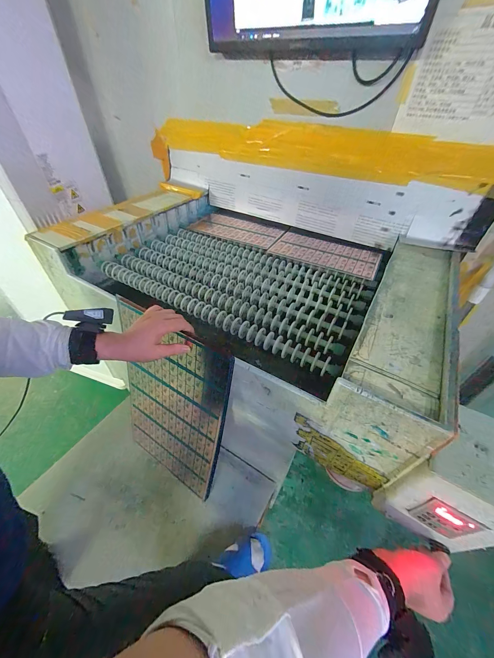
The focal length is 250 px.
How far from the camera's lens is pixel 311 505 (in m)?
1.176

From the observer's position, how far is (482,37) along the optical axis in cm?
47.9

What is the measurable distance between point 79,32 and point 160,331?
3.952 feet

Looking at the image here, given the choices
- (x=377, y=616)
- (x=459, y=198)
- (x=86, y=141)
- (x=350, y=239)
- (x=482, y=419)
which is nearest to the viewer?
(x=377, y=616)

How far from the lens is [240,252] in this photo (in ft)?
2.500

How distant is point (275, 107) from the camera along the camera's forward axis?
2.351 feet

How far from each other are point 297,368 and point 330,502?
104.6cm

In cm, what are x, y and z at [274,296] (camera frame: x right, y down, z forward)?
(6.7, -8.0, 61.5)

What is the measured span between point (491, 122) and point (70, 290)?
1.071 m

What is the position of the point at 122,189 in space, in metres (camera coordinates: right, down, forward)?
(-0.583, -0.655, 1.174)

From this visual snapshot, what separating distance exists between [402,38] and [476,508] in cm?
84.9

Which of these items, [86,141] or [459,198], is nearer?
[459,198]

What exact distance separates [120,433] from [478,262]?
45.90 inches

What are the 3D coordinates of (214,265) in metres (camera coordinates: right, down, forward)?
(-0.091, -0.179, 0.712)

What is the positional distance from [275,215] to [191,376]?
2.115ft

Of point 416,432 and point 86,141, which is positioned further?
point 86,141

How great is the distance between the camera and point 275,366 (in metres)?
0.512

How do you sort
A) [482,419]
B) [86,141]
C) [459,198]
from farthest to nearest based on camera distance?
1. [86,141]
2. [459,198]
3. [482,419]

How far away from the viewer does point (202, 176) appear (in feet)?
3.095

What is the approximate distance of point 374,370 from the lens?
14.79 inches

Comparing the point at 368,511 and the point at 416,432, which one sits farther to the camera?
the point at 368,511

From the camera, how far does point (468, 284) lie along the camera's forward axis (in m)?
0.659

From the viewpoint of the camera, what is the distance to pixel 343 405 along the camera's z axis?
369 mm
